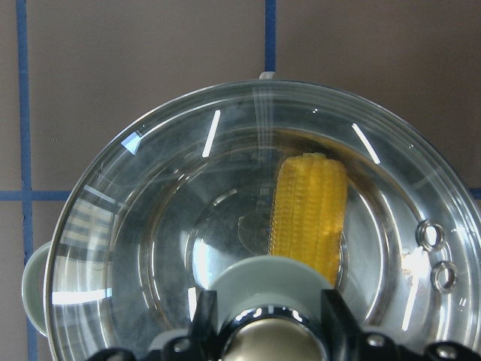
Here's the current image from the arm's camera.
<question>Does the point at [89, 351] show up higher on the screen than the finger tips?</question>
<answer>No</answer>
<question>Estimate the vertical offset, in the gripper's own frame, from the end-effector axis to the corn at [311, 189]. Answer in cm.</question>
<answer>Up by 4.6 centimetres</answer>
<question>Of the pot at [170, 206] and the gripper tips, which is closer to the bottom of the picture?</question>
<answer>The gripper tips</answer>
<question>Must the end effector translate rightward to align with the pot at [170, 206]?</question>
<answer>No</answer>
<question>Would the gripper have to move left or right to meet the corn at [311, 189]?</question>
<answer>Right</answer>
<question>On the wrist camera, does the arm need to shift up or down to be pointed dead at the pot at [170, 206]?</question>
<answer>Up</answer>
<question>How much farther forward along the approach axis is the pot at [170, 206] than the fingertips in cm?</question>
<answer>9.3 centimetres</answer>
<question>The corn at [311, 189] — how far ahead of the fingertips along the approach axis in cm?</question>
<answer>7.5 centimetres</answer>
